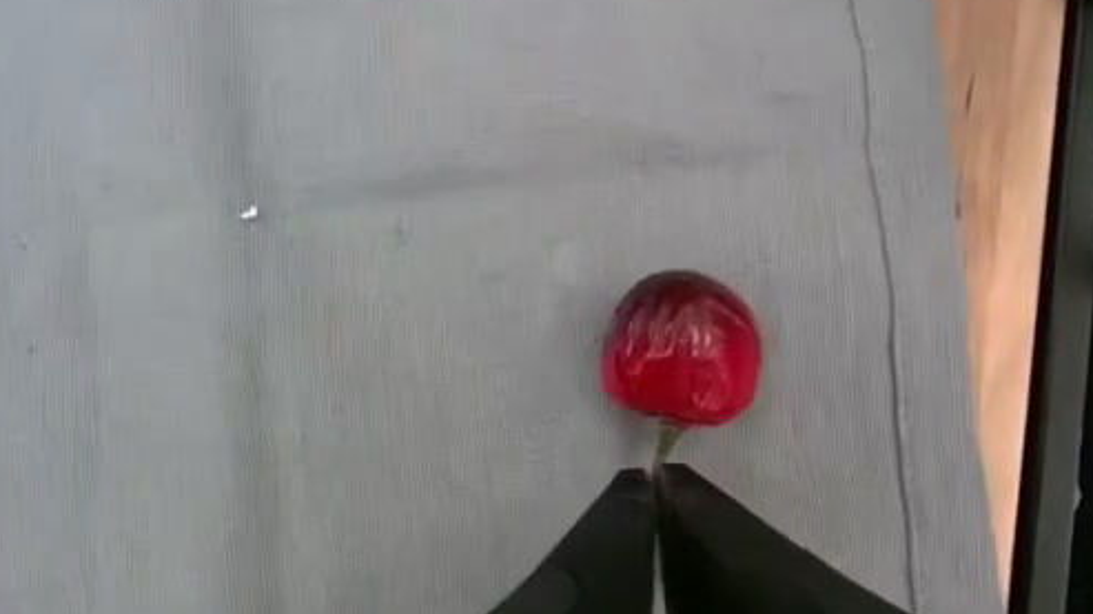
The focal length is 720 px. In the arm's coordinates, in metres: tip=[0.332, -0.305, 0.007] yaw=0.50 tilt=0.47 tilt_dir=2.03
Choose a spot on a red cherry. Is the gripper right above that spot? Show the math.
Red cherry: at (681, 351)
Spot straight below the gripper: (642, 493)
Offset right in the image ≈ 0.004 m
Offset up in the image ≈ 0.022 m
Image right, in the arm's axes = (cos(yaw), sin(yaw)) = (cos(0.50), sin(0.50)) = (0.878, 0.479)
Image up, in the arm's axes = (-sin(yaw), cos(yaw)) = (-0.479, 0.878)
Move = offset right × image right + offset up × image up = 0.004 × (0.878, 0.479) + 0.022 × (-0.479, 0.878) = (-0.007, 0.021) m
New position = tip + move = (0.332, -0.305) + (-0.007, 0.021) = (0.325, -0.284) m
Length of the move = √((-0.007)² + 0.021²) = 0.022 m
Lined up (within 0.02 m)? 0.022 ≥ 0.02, so no
